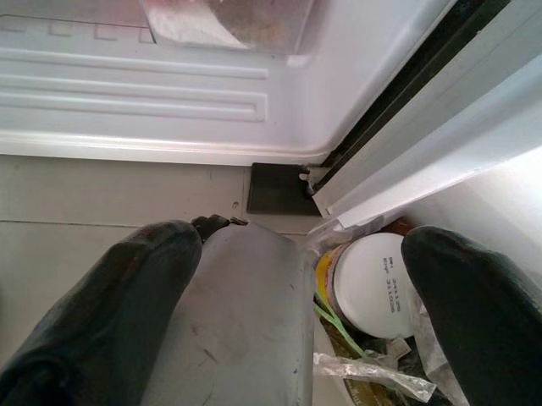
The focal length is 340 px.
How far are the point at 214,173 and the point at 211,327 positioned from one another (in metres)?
0.326

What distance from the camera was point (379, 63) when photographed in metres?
0.249

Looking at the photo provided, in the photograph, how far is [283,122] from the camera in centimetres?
35.4

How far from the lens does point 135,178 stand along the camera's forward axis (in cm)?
40.9

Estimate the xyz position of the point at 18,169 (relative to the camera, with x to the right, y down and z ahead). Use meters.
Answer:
(-0.307, -0.033, 0.403)

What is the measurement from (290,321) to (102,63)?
0.330 metres

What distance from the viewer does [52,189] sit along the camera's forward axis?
0.403m

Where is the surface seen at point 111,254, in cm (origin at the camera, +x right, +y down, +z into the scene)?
(-3.4, 1.2, 7.1)

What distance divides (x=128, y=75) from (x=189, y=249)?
0.303m

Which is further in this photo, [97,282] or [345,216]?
[345,216]

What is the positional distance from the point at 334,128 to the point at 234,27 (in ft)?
0.477

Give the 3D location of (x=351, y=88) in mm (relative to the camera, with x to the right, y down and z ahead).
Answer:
(70, -98, 304)

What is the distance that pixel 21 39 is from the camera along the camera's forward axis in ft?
1.088

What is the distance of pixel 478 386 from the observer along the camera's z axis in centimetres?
7.5

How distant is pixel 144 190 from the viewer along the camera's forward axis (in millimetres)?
408

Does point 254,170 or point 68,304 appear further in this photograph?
point 254,170

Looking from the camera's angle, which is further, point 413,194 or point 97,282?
point 413,194

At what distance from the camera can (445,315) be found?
0.084 meters

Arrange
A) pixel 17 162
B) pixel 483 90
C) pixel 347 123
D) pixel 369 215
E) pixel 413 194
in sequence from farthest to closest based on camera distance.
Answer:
1. pixel 17 162
2. pixel 347 123
3. pixel 369 215
4. pixel 413 194
5. pixel 483 90

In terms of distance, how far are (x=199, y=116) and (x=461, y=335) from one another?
0.315 meters

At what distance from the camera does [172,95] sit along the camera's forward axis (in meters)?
0.342

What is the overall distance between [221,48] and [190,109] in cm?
7.1

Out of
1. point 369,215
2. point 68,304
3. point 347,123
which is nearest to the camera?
point 68,304
